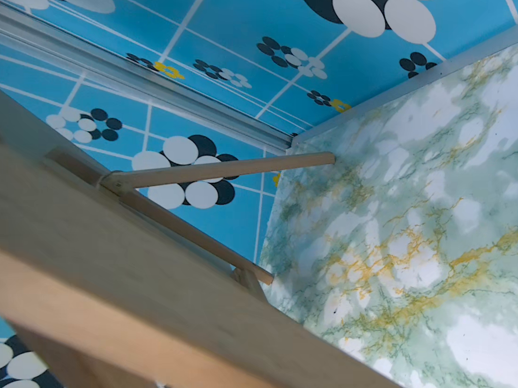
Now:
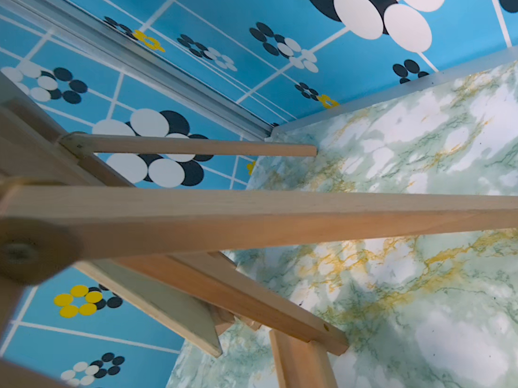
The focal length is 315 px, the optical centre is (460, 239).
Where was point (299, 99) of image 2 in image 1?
[313, 107]
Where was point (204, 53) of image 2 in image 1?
[219, 74]
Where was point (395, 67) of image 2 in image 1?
[402, 62]
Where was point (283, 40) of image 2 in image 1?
[290, 51]
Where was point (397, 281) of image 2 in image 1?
[424, 286]
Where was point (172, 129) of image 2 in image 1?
[201, 152]
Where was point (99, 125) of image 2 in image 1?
[136, 158]
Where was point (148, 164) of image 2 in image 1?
[184, 188]
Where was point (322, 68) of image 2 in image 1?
[330, 73]
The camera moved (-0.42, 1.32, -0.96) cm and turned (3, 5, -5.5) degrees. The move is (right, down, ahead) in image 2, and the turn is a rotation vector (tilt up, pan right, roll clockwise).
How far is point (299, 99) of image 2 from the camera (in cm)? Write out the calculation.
In image 1: (313, 107)
Lens distortion: small, but non-square pixels can throw off triangulation
Estimated depth ≈ 50.8 cm
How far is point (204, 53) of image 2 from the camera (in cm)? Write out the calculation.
In image 1: (219, 74)
Lens distortion: small, but non-square pixels can throw off triangulation
Estimated depth ≈ 46.9 cm
